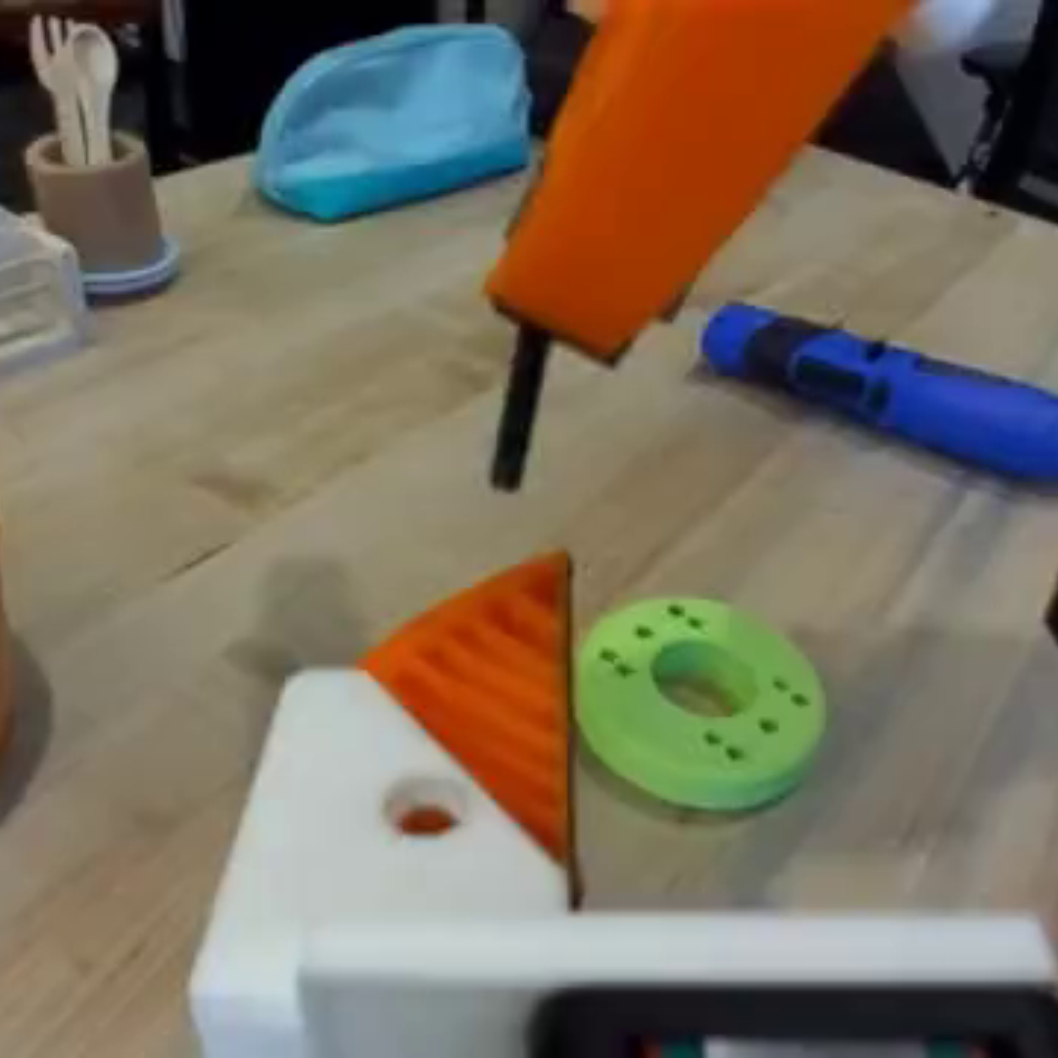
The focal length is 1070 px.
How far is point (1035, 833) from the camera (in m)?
0.365
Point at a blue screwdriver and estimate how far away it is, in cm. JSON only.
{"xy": [988, 421], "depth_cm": 52.3}
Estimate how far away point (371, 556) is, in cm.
43.3
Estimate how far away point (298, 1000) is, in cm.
9.3
